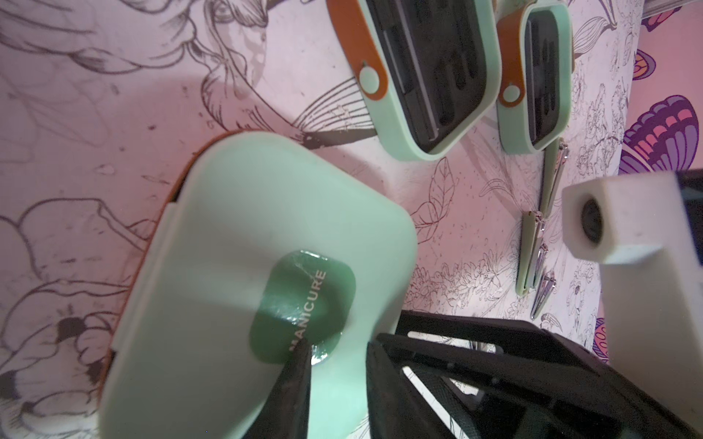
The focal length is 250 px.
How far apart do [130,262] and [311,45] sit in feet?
0.359

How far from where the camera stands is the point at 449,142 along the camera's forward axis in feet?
0.484

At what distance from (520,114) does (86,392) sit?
0.284 m

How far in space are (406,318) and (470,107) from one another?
133 millimetres

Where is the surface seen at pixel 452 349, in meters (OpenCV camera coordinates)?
(0.047, 0.052, 0.103)

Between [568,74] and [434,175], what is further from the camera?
[568,74]

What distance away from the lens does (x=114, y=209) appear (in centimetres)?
8.1

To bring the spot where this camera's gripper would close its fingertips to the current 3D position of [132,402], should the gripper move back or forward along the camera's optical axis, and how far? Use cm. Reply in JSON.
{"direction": "back", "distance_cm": 2.9}

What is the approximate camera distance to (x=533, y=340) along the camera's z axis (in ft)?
0.415

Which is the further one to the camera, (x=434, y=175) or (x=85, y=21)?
(x=434, y=175)

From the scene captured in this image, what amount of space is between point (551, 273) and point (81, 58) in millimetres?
445

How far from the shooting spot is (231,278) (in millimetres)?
77

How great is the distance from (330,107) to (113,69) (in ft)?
0.262

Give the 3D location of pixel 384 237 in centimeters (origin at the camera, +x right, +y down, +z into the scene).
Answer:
(2.0, 0.9, 11.1)

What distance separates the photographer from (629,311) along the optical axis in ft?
0.344

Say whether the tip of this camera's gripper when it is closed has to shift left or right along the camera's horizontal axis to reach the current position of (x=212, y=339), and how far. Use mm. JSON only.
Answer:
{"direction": "left", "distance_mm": 39}

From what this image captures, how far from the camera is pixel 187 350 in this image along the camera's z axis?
0.238 ft

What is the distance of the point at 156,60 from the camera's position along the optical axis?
83mm

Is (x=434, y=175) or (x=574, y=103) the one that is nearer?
(x=434, y=175)

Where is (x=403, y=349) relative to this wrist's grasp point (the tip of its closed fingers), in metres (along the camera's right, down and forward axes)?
(0.029, 0.005, 0.014)

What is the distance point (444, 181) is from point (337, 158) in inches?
3.60

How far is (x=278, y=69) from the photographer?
0.105m

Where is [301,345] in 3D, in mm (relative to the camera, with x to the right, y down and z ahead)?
(-14, 44, 89)

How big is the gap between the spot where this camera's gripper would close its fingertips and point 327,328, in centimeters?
1.0

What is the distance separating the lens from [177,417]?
0.073m

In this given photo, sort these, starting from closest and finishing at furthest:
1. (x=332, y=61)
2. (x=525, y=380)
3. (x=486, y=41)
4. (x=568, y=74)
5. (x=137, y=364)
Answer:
1. (x=137, y=364)
2. (x=525, y=380)
3. (x=332, y=61)
4. (x=486, y=41)
5. (x=568, y=74)

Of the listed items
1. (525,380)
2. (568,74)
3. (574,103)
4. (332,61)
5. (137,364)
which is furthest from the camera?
(574,103)
